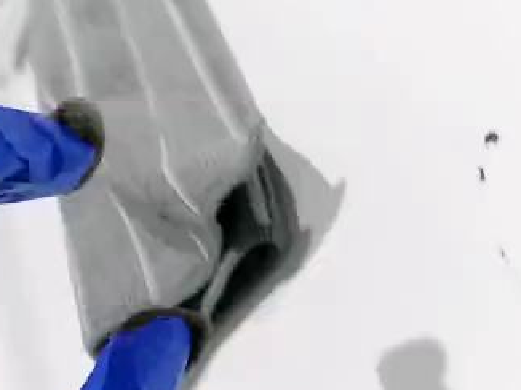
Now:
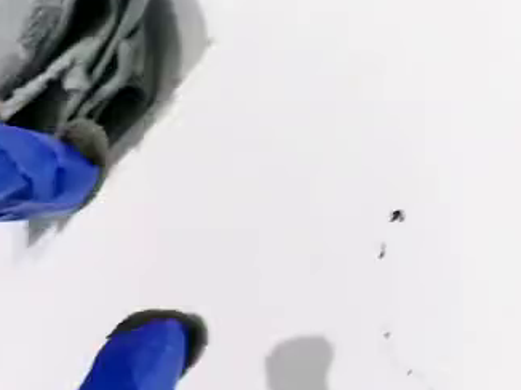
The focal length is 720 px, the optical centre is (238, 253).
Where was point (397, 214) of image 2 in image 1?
[490, 138]
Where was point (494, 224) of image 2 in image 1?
out of view
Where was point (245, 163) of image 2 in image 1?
[319, 121]
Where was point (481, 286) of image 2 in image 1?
out of view
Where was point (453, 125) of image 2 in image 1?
out of view
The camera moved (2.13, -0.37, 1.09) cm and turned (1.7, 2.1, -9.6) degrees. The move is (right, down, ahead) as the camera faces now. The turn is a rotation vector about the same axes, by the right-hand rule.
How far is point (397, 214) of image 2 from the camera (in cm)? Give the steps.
Same point in image 1: (490, 138)
Lens distortion: small
Without the rotation = (490, 138) rotated by (-1.7, -2.1, 9.6) degrees = (474, 202)
Parallax in x = 474 - 397 = 77 px
Pixels from centre = 474 - 238 = 236 px
Depth = (focal length × move right - pixels from centre × move ahead) / parallax = (720 × 2.13 - 236 × 1.09) / 77 = (1533.6 - 257.24) / 77 = 1276.36 / 77 = 16.6 cm
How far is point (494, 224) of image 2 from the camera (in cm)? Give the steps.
Same point in image 1: out of view, so can't triangulate
Depth by eye ≈ 14.8 cm
